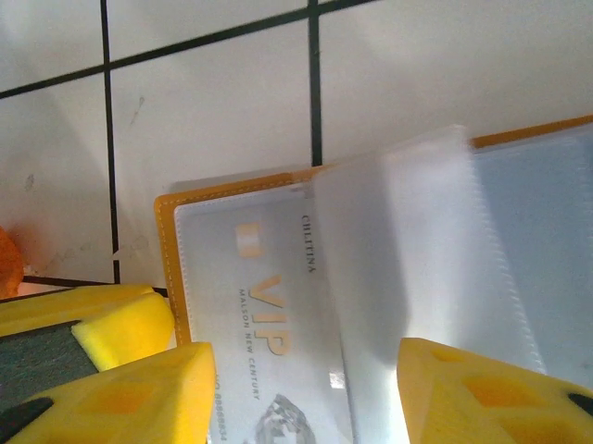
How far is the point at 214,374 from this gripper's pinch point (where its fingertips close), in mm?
24

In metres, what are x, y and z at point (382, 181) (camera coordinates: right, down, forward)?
(0.026, -0.013, 0.110)

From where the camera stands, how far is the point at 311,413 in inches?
4.69

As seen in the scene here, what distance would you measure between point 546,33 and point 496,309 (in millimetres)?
73

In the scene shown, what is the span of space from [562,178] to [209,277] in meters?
0.113

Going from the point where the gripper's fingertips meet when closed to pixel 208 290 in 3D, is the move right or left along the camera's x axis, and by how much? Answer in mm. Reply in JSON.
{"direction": "left", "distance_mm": 34}

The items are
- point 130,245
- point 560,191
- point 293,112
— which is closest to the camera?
point 560,191

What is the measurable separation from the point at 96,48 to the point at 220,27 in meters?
0.069

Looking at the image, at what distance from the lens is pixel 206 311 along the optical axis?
135 millimetres

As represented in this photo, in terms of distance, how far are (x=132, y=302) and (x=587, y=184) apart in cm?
14.2

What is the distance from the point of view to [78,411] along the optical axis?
62 mm

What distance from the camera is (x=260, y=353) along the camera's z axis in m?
0.126

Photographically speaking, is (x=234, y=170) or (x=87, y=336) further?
(x=234, y=170)

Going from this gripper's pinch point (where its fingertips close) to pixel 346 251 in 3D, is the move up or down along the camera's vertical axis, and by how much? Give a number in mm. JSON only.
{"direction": "up", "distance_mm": 27}

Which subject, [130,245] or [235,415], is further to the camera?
[130,245]

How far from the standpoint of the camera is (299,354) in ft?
0.393

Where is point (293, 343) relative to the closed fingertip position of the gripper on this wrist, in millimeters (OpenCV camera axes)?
(-3, 5, 28)

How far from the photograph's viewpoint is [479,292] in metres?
0.097

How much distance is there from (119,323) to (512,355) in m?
0.116

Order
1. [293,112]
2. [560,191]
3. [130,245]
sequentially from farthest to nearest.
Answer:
[130,245] → [293,112] → [560,191]

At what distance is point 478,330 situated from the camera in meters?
0.098

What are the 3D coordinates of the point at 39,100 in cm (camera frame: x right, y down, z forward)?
(-13.1, -6.4, 18.4)

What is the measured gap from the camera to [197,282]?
13.6cm

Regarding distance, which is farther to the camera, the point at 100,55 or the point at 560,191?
the point at 100,55

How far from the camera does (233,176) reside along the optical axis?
0.137 metres

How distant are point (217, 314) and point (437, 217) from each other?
0.082 meters

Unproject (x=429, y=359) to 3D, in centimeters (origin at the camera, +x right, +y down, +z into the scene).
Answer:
(2.8, 2.8, 7.7)
